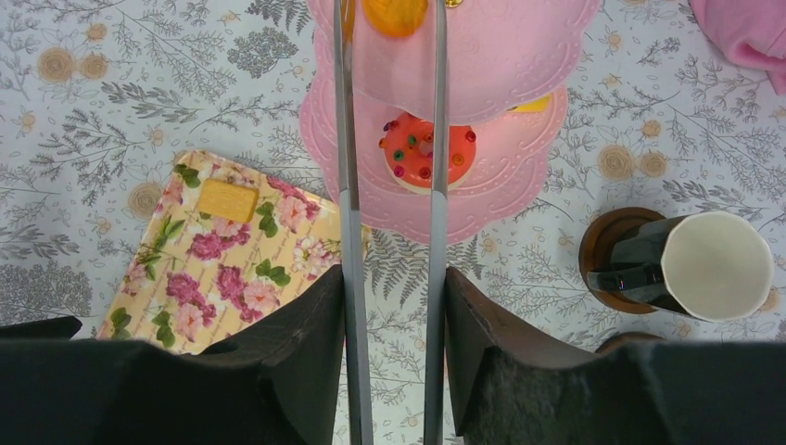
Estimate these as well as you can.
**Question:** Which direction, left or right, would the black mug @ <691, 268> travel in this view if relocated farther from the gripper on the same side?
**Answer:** right

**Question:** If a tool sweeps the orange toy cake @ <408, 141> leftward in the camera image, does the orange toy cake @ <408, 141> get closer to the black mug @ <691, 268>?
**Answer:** no

